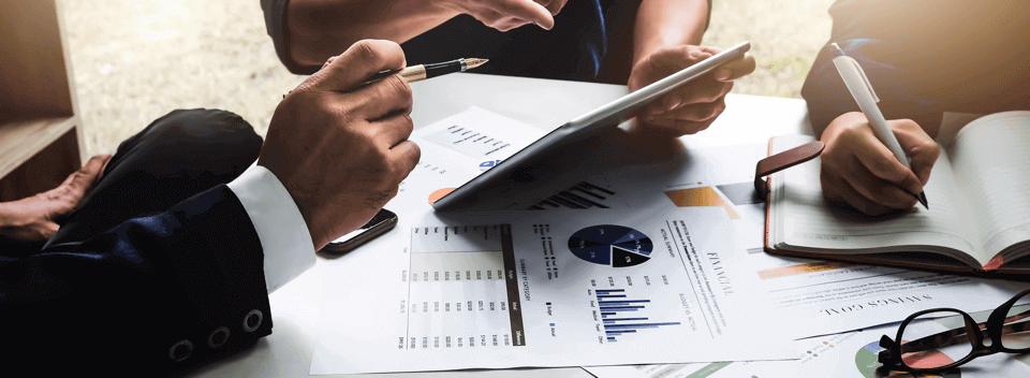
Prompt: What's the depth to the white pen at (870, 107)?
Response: approx. 0.574 meters

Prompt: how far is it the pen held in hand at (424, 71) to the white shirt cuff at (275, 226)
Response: approx. 0.128 meters

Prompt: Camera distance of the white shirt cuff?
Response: approx. 0.455 meters

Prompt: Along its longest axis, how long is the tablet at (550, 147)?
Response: approx. 0.232 meters

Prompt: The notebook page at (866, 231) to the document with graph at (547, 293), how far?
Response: approx. 0.217 meters

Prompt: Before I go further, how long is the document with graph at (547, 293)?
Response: approx. 0.250 meters

